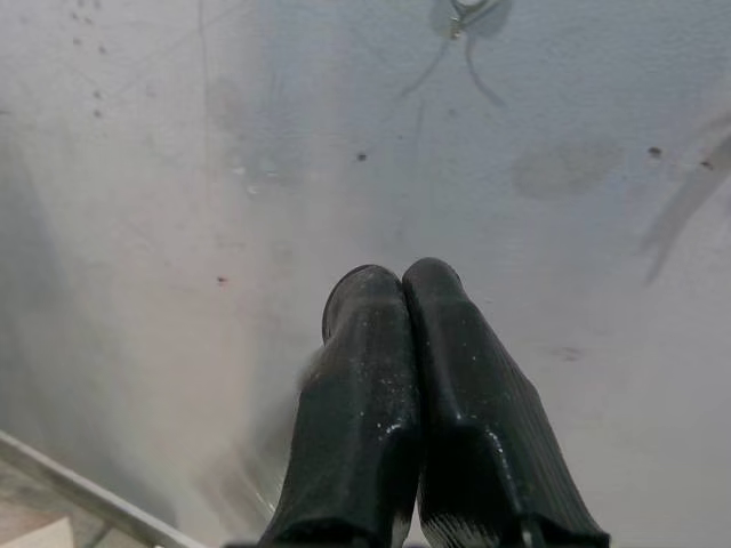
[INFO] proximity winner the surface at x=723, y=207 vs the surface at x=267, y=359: The surface at x=723, y=207.
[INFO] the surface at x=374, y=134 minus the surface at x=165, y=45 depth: -0.07 metres.
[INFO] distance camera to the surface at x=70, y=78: 0.58 metres.
